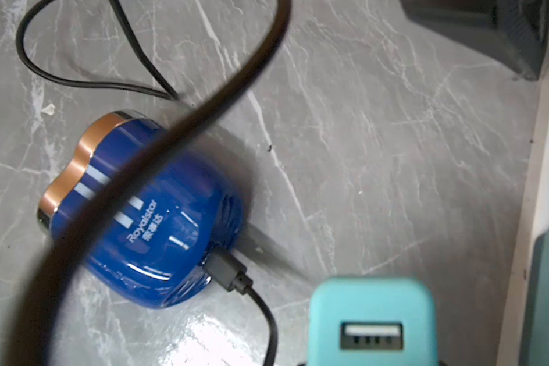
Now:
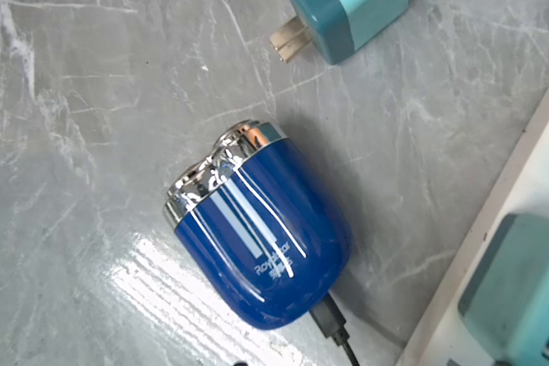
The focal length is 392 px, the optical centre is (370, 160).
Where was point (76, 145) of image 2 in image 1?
[116, 344]
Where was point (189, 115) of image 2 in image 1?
[242, 308]
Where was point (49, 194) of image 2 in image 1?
out of view
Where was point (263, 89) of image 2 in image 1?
[327, 276]
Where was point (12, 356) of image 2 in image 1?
out of view
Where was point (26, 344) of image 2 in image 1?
out of view
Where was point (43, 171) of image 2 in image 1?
out of view
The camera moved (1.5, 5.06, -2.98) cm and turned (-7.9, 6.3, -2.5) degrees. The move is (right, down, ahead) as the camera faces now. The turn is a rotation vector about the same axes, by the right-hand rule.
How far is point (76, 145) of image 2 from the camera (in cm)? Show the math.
Same point in image 1: (116, 344)
Lens distortion: small, but non-square pixels can throw off triangulation
Estimated depth ≈ 18.7 cm
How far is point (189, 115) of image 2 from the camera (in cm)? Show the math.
Same point in image 1: (242, 308)
Lens distortion: small, but non-square pixels can throw off triangulation
Estimated depth ≈ 18.5 cm
